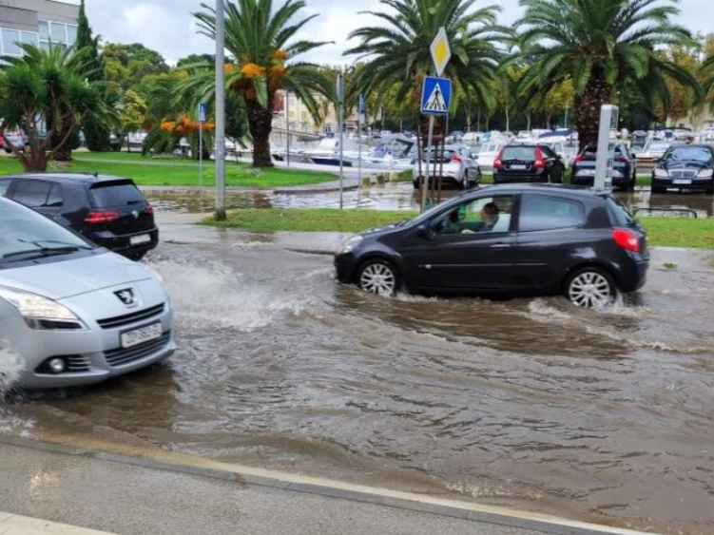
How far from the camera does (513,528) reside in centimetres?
394

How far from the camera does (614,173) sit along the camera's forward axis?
25470mm

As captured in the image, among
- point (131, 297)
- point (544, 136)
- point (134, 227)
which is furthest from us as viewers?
point (544, 136)

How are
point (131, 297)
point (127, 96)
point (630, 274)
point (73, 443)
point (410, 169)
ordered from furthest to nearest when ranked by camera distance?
point (127, 96)
point (410, 169)
point (630, 274)
point (131, 297)
point (73, 443)

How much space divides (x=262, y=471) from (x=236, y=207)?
17.5 meters

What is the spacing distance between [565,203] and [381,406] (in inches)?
176

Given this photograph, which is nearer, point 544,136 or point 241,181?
point 241,181

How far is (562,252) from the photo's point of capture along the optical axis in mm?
9149

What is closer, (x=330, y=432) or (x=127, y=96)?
(x=330, y=432)

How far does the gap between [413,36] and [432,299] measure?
22.4 m

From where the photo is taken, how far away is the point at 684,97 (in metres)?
66.0

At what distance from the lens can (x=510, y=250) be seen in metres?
9.33

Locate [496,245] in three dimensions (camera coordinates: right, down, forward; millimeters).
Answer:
(1700, -266, 9377)

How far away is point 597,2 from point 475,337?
21588mm

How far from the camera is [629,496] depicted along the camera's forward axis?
450cm

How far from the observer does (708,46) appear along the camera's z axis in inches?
2498

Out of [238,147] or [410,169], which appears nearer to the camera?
[410,169]

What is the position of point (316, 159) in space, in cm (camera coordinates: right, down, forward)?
(-242, -642, 4579)

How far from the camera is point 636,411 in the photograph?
5.87m

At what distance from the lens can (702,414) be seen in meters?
5.82

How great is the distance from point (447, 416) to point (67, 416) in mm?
2795

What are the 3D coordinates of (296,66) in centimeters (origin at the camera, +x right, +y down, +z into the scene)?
(-273, -905, 3473)

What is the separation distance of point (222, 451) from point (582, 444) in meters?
2.43
